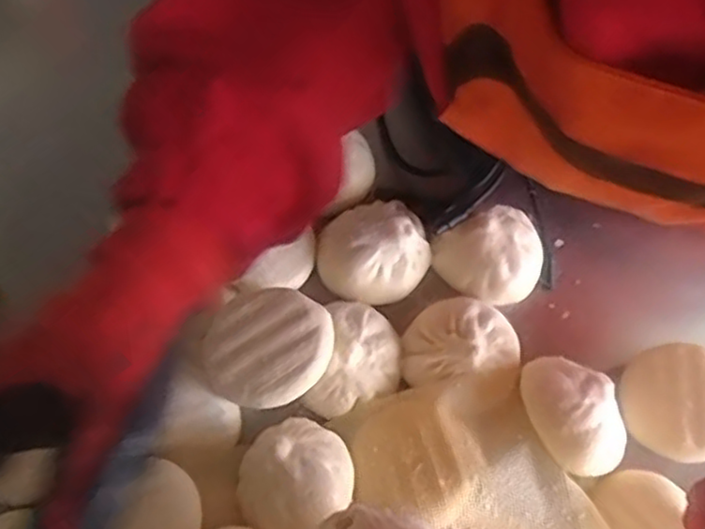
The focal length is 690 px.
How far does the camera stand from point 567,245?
20.64 inches

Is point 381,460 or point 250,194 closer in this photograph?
point 250,194

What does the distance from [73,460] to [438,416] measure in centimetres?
27.2

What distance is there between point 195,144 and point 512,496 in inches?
12.02

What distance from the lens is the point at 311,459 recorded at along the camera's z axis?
416mm

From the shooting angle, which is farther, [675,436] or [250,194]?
[675,436]

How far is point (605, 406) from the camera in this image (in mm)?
429

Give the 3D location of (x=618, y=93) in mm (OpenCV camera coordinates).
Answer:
(91, -58, 234)

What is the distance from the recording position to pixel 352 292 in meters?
0.48

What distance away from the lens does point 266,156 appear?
0.923 ft

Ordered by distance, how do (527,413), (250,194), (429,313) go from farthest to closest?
(429,313)
(527,413)
(250,194)

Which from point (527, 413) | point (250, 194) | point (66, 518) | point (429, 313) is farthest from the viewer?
point (429, 313)

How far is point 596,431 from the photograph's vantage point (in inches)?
16.61

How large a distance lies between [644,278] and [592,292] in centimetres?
4.3

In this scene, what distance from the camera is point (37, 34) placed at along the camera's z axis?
64.5 cm

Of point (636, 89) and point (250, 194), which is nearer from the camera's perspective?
point (636, 89)

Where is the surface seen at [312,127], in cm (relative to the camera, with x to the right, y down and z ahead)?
(-1.7, -6.0, 30.1)

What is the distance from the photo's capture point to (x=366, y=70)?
1.039 feet

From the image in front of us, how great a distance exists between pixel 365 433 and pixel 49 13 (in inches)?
19.69

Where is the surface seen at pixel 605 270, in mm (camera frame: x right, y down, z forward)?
(192, 5, 524)

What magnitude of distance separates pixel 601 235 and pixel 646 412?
0.14 m

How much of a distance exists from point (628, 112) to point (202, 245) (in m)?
0.16

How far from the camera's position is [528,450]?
43.9 cm
